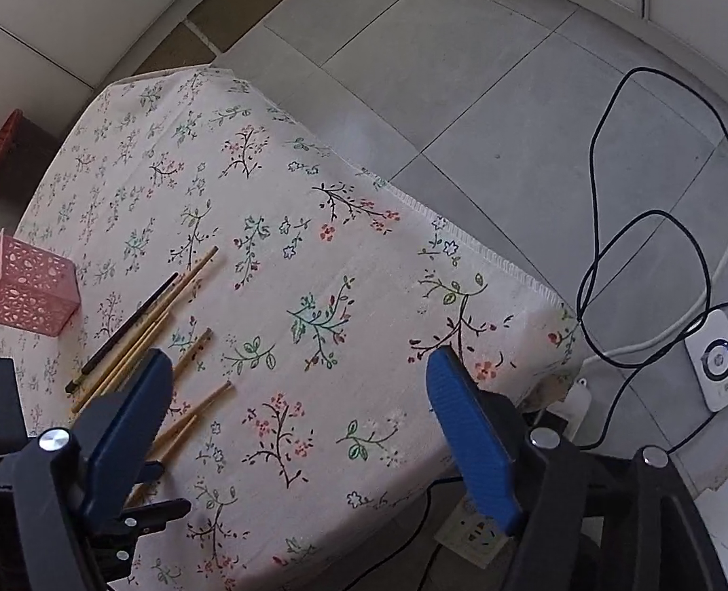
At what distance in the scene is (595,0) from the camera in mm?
412

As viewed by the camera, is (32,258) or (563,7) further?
(563,7)

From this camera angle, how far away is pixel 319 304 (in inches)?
9.73

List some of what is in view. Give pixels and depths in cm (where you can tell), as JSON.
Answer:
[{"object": "holder", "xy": [30, 289], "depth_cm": 31.9}, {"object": "power strip", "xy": [716, 364]}, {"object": "red bin", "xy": [10, 146], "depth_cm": 72.4}, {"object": "chopsticks", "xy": [145, 330], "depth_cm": 30.6}]

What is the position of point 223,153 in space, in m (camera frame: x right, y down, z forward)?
(-0.117, -0.118, 0.321)

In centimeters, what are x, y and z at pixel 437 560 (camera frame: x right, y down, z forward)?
(9.4, 30.3, 40.4)

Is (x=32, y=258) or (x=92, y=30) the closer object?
(x=32, y=258)

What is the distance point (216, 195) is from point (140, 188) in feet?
0.408

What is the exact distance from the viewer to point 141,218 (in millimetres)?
354

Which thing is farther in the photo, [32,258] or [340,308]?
[32,258]

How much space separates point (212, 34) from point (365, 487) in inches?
43.63

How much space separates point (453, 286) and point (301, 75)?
636 millimetres

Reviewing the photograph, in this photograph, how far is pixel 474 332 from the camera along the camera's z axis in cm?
20.6

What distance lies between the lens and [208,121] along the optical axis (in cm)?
34.2

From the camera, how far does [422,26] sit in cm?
59.8

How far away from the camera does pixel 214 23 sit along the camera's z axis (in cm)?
90.5

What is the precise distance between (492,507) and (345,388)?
0.158 metres

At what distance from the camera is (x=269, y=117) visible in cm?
32.9
